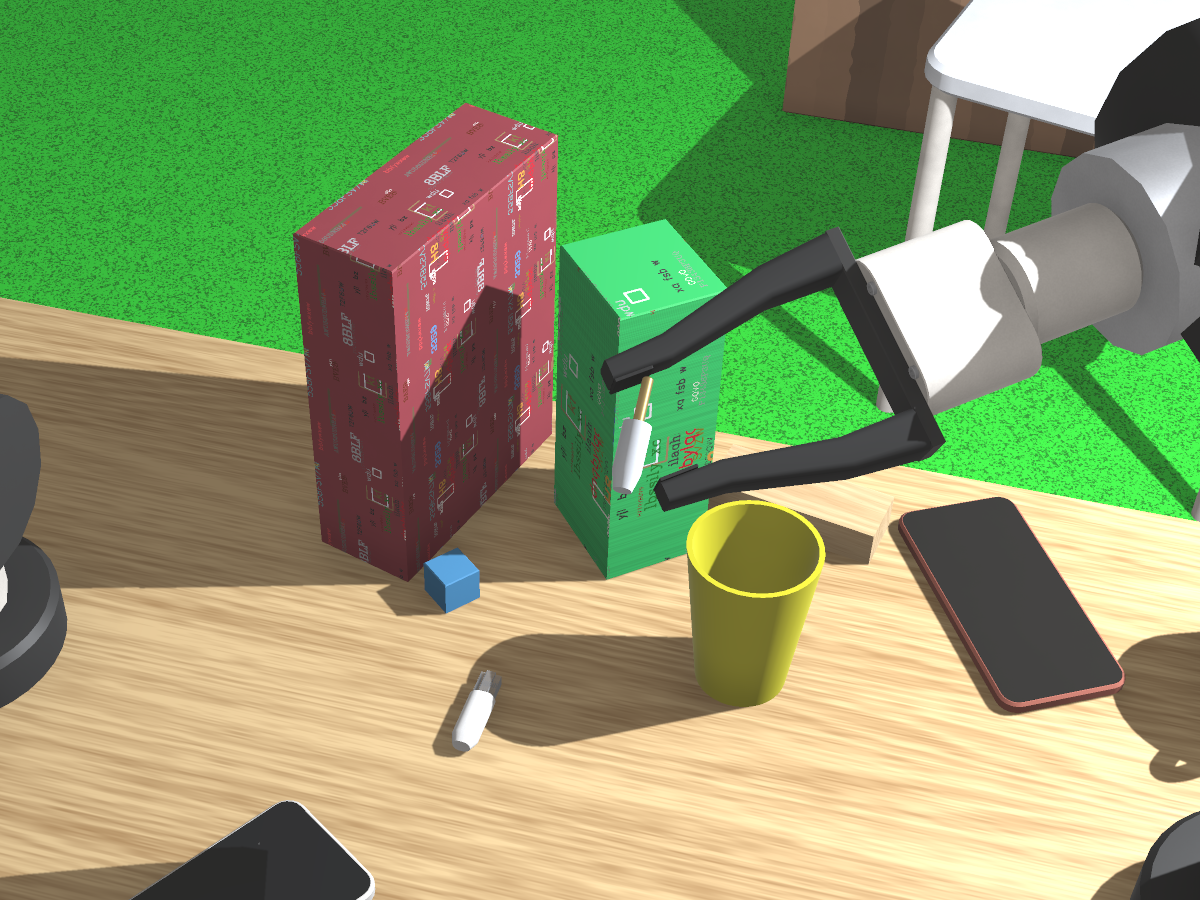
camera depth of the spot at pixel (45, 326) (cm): 122
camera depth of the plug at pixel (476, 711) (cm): 96
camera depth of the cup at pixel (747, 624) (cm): 93
